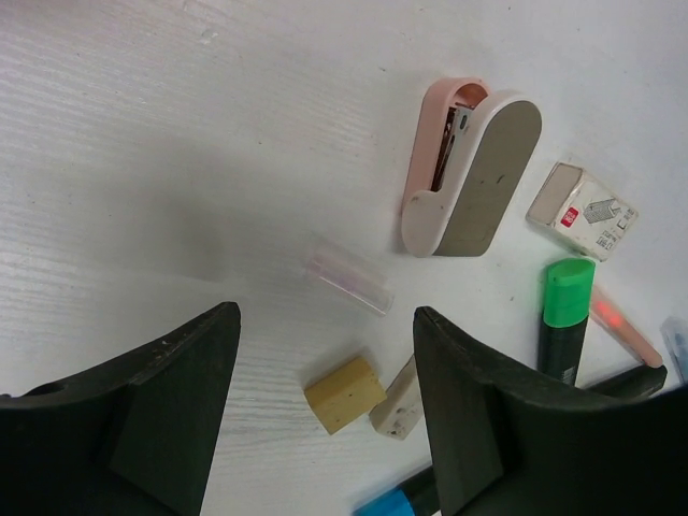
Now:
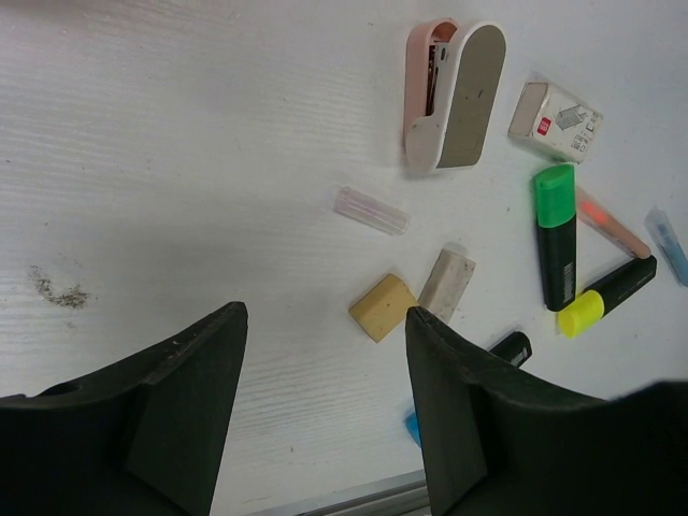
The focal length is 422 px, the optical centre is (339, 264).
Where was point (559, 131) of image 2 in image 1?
[586, 225]
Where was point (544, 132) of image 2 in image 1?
[568, 224]
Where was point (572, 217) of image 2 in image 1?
[583, 319]
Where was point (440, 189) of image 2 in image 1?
[436, 269]
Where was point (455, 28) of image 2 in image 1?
[484, 93]
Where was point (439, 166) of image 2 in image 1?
[436, 253]
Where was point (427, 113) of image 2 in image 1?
[433, 187]
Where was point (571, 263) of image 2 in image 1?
[572, 368]
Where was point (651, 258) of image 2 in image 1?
[662, 368]
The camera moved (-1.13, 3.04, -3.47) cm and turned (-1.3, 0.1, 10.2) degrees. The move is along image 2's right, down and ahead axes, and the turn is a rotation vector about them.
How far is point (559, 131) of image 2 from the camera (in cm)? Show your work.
Same point in image 1: (586, 225)
Lens distortion: small
Without the rotation = (586, 225) rotated by (1.3, -0.1, -10.2) degrees = (574, 172)
Parallax in y = 172 − 131 = 41 px
Pixels from centre = 172 − 264 = -92 px
Depth = (focal length × move down − pixels from centre × move ahead) ÷ parallax = (422 × 3.04 − (-92) × (-3.47)) ÷ 41 = (1282.88 − 319.24) ÷ 41 = 963.64 ÷ 41 = 23.5 cm
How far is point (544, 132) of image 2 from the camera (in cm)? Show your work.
Same point in image 1: (568, 224)
Lens distortion: small
Without the rotation = (568, 224) rotated by (1.3, -0.1, -10.2) degrees = (556, 174)
Parallax in y = 174 − 132 = 42 px
Pixels from centre = 174 − 264 = -90 px
Depth = (focal length × move down − pixels from centre × move ahead) ÷ parallax = (422 × 3.04 − (-90) × (-3.47)) ÷ 42 = (1282.88 − 312.3) ÷ 42 = 970.58 ÷ 42 = 23.1 cm
